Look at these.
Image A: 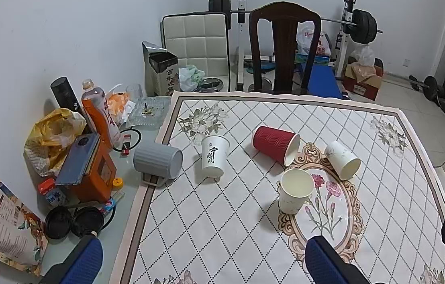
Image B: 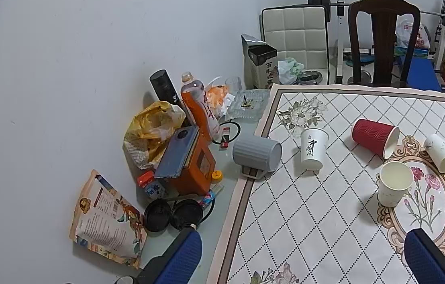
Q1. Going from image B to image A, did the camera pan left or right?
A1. Right

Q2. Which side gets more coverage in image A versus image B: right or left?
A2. Right

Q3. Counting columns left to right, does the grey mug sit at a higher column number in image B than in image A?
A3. Yes

